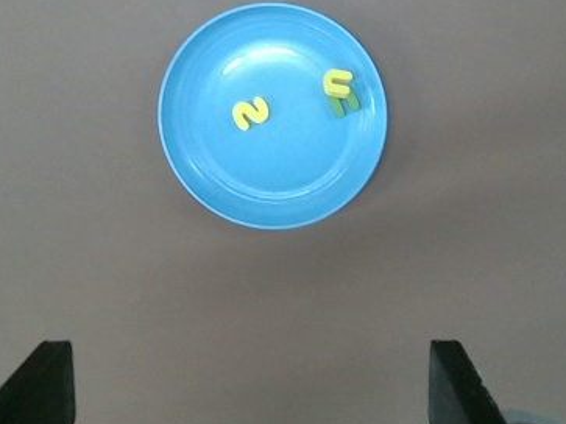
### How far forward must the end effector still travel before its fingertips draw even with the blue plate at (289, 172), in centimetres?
38.1

